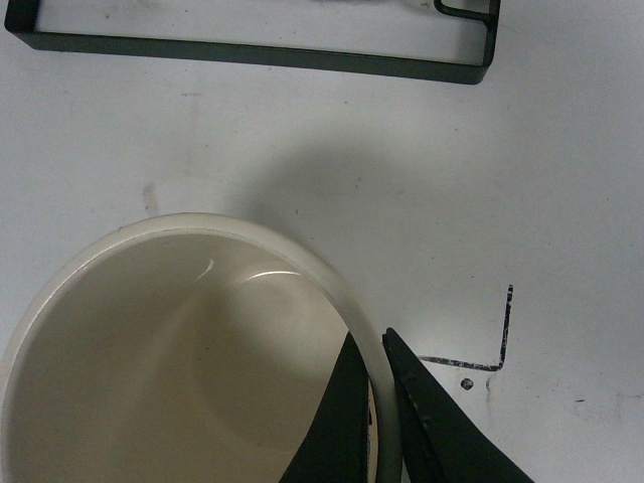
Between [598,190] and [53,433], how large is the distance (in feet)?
0.671

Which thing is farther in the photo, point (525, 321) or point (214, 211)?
point (214, 211)

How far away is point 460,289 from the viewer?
0.546 ft

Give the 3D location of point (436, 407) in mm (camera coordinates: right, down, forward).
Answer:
(20, 29, 71)

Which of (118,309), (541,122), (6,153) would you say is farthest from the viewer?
(6,153)

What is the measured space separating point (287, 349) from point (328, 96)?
11.3 cm

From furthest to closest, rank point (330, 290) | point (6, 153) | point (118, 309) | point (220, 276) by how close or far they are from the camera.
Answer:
point (6, 153) > point (220, 276) > point (118, 309) > point (330, 290)

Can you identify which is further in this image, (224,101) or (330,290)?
(224,101)

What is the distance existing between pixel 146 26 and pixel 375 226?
14.6cm

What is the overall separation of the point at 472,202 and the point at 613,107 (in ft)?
0.235

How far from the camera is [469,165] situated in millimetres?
171

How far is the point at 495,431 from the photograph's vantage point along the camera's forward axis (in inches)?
6.29

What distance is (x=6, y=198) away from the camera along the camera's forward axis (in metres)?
0.196

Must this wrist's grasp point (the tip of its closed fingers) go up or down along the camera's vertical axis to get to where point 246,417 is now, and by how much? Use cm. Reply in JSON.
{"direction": "down", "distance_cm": 4.3}

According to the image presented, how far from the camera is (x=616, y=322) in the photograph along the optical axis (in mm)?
159

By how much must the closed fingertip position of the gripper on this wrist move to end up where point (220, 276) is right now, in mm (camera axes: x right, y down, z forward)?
(-45, -12, 46)

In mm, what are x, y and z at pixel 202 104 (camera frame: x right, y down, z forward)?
(-56, -67, 188)

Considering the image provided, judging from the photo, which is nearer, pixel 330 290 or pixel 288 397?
pixel 330 290

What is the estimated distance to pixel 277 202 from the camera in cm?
17.9

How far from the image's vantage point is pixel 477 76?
0.171 meters

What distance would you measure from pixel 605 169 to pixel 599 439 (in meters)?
0.108

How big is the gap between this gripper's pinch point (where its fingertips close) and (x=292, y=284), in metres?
0.063

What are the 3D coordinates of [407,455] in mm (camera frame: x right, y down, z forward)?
(16, 40, 76)

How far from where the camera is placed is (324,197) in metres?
0.177

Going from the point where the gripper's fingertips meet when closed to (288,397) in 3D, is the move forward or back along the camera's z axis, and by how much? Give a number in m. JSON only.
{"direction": "forward", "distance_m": 0.054}

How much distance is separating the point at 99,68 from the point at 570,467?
27.4 centimetres

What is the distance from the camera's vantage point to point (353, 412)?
0.230ft
